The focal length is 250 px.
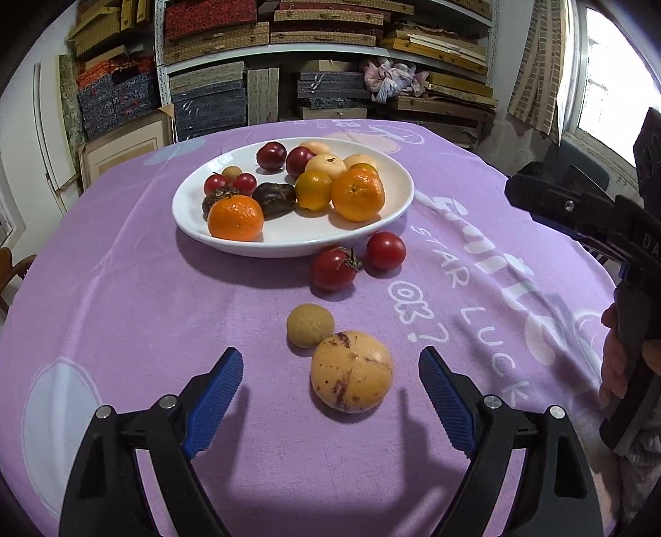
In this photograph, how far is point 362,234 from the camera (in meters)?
0.178

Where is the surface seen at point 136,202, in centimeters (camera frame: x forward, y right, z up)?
(29.2, -30.1, 12.2)

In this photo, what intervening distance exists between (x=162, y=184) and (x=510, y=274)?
0.491 m

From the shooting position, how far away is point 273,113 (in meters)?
1.107

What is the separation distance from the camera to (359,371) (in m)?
0.112

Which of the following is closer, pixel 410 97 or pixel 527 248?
pixel 527 248

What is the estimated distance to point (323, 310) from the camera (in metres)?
0.152

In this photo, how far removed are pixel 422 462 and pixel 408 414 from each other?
0.031m

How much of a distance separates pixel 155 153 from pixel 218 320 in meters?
0.590

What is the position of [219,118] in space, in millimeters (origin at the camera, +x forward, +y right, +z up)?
(1028, -585, 843)

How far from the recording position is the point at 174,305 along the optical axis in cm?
17.3

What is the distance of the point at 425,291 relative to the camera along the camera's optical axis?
192 millimetres

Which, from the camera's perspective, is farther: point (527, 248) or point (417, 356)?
point (527, 248)

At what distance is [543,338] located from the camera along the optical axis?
0.156 meters

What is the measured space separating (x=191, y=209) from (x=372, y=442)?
0.261 meters

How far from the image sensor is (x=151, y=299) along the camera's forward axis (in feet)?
0.575

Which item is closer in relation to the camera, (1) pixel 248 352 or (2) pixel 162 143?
(1) pixel 248 352

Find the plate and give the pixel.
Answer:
(397,206)
